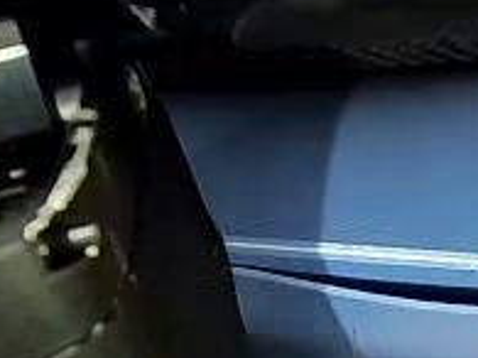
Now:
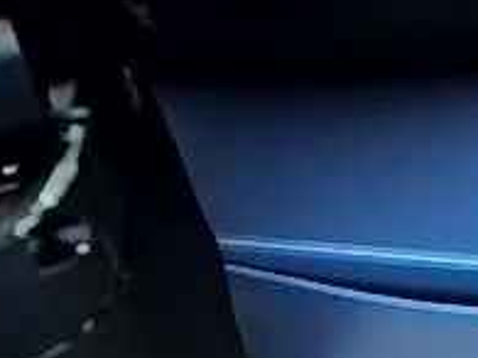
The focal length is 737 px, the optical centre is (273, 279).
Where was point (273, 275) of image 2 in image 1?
moved
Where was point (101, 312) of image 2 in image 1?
on the gripper
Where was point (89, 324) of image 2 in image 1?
on the gripper
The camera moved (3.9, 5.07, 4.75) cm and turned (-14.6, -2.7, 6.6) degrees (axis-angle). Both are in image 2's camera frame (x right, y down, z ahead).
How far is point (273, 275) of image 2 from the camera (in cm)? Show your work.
In image 1: it moved, so can't triangulate
Depth ≈ 7.6 cm
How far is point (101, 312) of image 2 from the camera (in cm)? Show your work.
In image 1: it moves with the camera, so can't triangulate
Depth ≈ 5.4 cm
